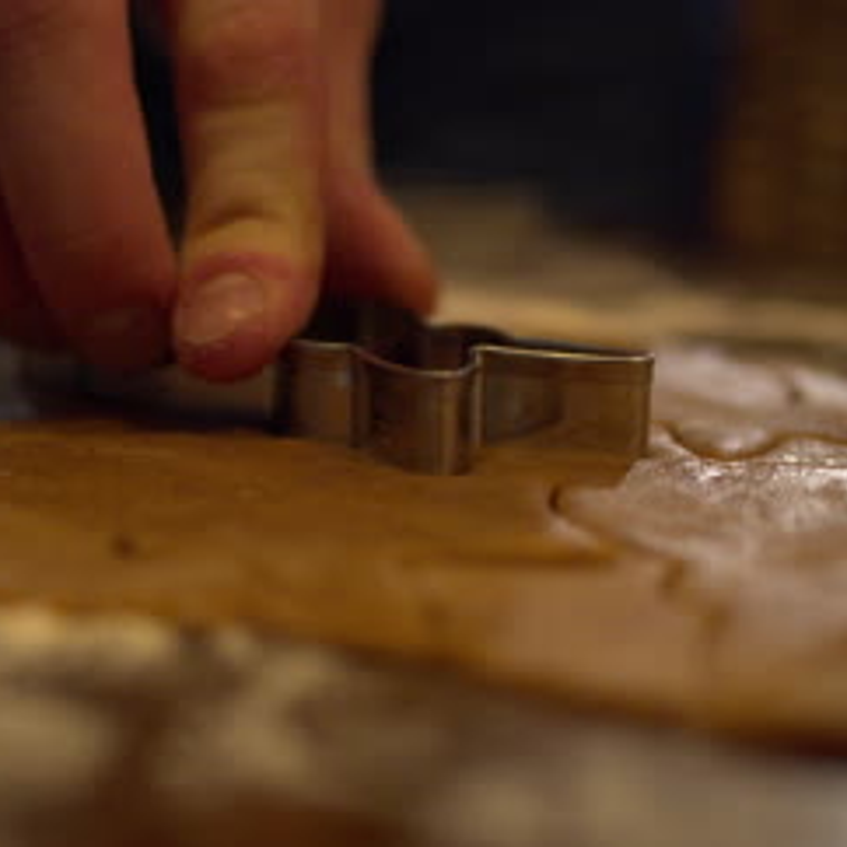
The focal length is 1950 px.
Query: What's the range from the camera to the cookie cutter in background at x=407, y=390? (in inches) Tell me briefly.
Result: That's 9.0 in.
